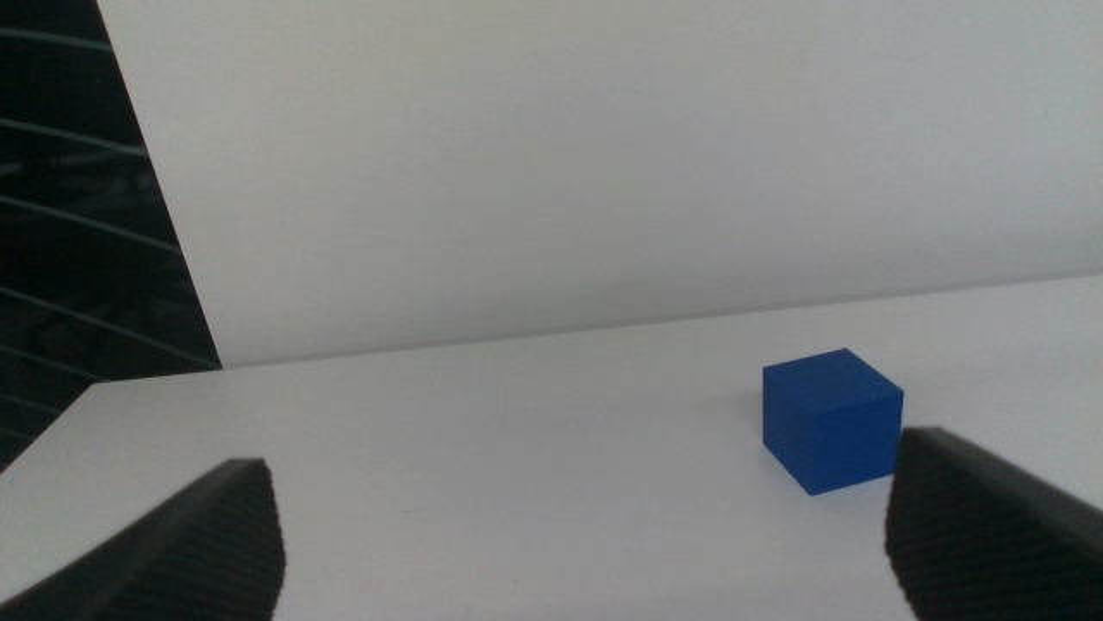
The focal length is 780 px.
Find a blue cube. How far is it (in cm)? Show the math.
Pixel: (833, 404)
Edges: (764, 436), (902, 404)
Size in pixels = √((902 − 764)² + (436 − 404)²) = 142 px
True size ≈ 7.5 cm
Depth = focal length × true size / size in pixels = 780 × 7.5 / 142 = 41.2 cm
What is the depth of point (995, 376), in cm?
48.5
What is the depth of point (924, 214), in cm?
62.7
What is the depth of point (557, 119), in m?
0.577
